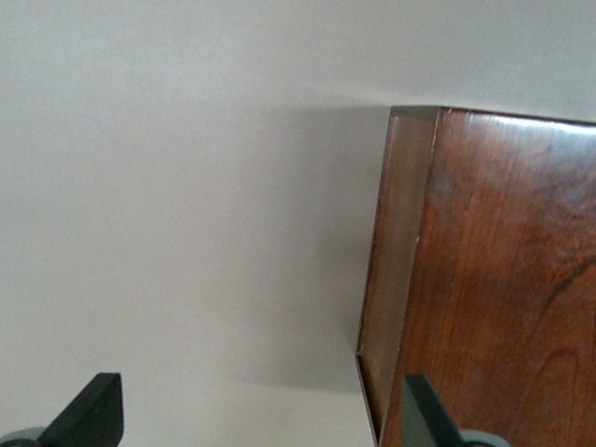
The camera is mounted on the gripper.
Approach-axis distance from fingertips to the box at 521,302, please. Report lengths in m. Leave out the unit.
0.257
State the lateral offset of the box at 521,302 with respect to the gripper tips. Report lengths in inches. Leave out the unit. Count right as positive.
8.5
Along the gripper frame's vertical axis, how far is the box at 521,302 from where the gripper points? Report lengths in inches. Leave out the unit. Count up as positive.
-1.3
